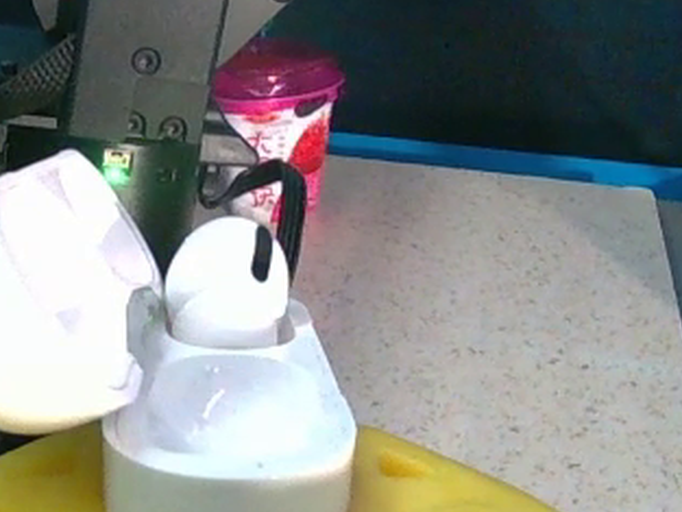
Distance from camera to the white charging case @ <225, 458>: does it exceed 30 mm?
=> Yes
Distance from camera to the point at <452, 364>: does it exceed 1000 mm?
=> No
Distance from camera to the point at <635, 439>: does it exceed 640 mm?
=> No
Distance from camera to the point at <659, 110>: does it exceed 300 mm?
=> Yes
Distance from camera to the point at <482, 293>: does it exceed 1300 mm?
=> No
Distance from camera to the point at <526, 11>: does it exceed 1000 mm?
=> No
